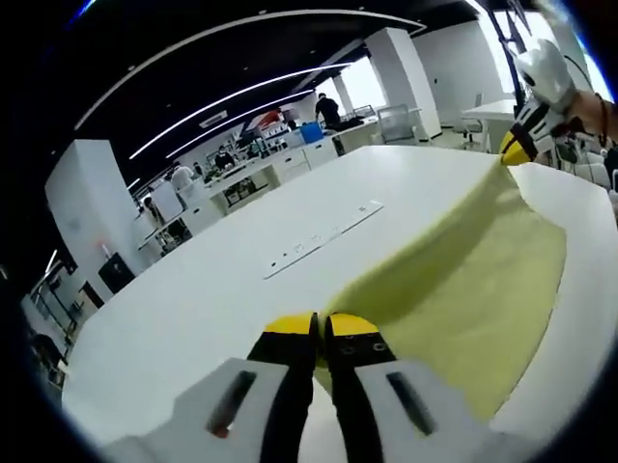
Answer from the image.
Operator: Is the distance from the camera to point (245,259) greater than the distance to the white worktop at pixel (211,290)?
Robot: Yes
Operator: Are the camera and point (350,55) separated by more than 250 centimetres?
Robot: Yes
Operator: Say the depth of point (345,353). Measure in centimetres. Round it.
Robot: ~7 centimetres
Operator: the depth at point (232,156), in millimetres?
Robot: ~5209 millimetres
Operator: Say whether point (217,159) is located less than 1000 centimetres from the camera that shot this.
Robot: Yes
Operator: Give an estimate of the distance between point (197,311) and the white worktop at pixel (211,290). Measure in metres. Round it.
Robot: ~0.06 metres
